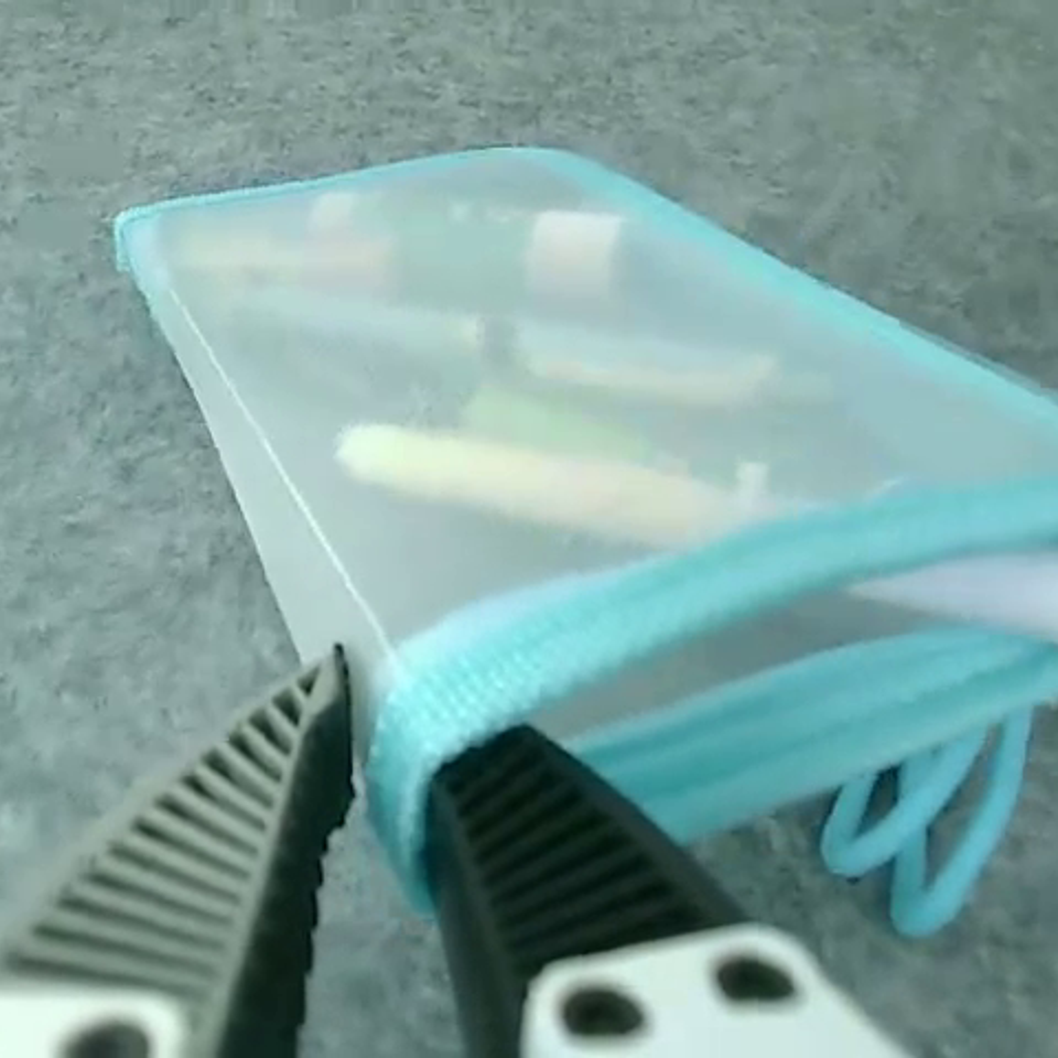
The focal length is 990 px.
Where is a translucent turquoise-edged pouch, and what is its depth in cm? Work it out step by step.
Location: (567, 457)
Opposite edges: (184, 367), (1013, 789)
Span in the image = √((1013 − 184)² + (789 − 367)²) = 930 px
Physical span ≈ 19.0 cm
Depth = focal length × physical span / span in the image = 990 × 19.0 / 930 = 20.2 cm
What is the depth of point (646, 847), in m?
0.090
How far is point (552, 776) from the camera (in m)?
0.102
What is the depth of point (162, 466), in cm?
22.5
